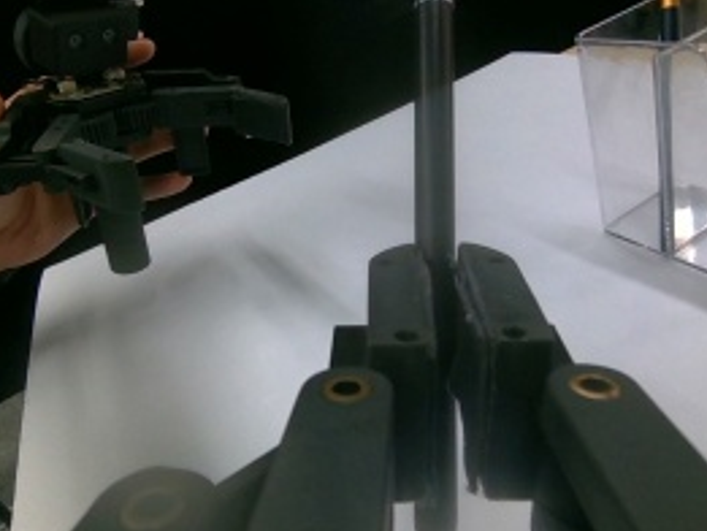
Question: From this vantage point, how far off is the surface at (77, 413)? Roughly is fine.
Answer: 31 cm

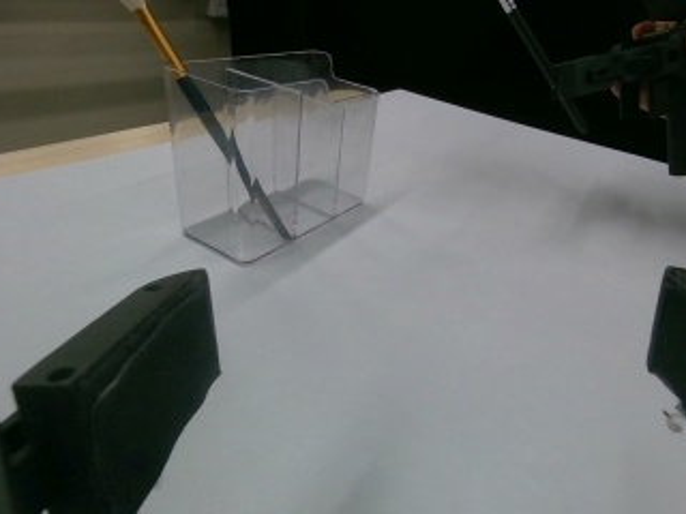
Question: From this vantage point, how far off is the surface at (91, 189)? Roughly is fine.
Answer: 34 cm

